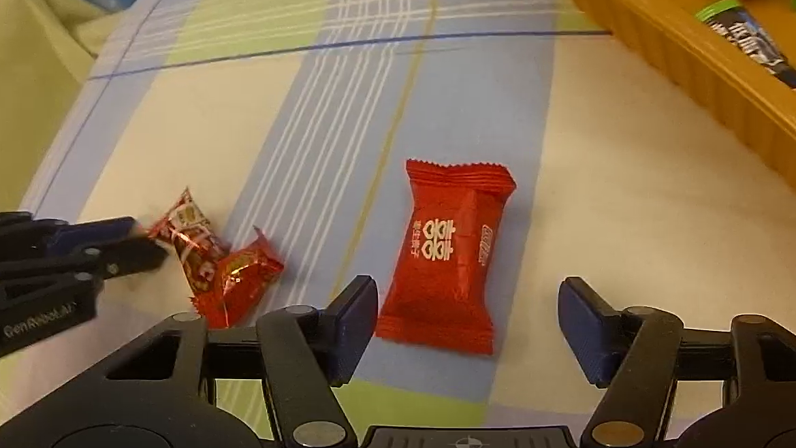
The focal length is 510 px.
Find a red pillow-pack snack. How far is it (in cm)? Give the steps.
Location: (433, 304)
Endpoints: (433, 346), (458, 165)
Size in pixels = √((458 - 433)² + (346 - 165)²) = 183 px
Real size ≈ 6.3 cm
Depth = focal length × real size / size in pixels = 510 × 6.3 / 183 = 17.6 cm
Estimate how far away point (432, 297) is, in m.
0.162
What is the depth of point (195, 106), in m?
0.294
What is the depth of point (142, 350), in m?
0.071
